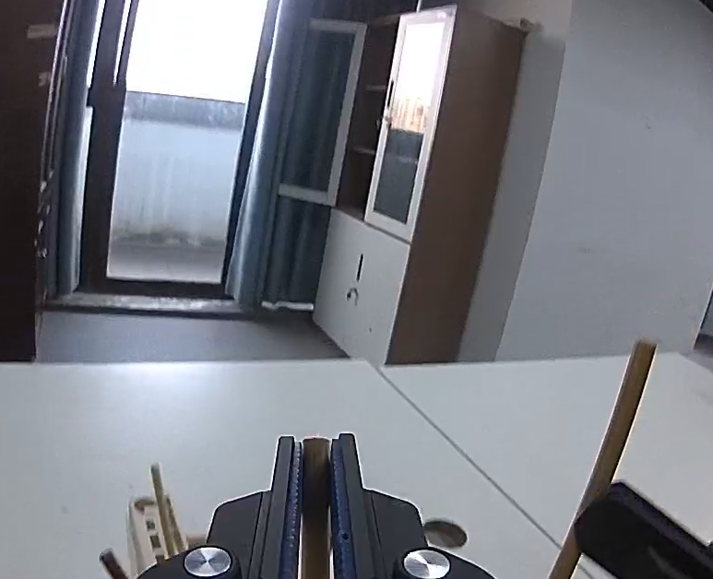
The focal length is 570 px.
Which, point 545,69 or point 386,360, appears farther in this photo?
point 386,360

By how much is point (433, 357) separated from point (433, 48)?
1.39 meters

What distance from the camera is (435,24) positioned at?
88.18 inches

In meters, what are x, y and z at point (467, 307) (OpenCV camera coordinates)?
(0.515, 0.081, 2.600)

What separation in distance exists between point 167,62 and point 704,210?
123.26 inches

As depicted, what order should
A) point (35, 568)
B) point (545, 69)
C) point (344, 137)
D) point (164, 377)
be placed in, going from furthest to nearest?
point (344, 137) > point (545, 69) > point (164, 377) > point (35, 568)

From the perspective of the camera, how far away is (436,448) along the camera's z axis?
0.83 m

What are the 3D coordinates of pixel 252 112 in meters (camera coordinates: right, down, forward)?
(-0.579, -1.010, 3.075)

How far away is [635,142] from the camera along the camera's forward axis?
2383mm

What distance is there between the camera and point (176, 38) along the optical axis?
283.0cm

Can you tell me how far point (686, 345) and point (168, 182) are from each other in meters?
3.29

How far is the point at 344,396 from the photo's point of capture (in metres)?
0.94

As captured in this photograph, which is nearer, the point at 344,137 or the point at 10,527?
the point at 10,527

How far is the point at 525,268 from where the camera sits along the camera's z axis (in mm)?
2338

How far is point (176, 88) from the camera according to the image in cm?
292.7

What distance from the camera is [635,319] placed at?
276.6 centimetres

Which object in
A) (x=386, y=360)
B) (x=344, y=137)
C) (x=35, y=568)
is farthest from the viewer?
(x=344, y=137)

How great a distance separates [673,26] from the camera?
2.28 meters

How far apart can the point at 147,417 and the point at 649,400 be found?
1.08 meters

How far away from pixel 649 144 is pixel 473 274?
1.11 m

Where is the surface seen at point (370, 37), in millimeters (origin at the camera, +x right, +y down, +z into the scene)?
(89, -1320, 2759)

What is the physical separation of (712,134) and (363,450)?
2.92 metres

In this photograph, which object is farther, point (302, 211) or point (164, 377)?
point (302, 211)
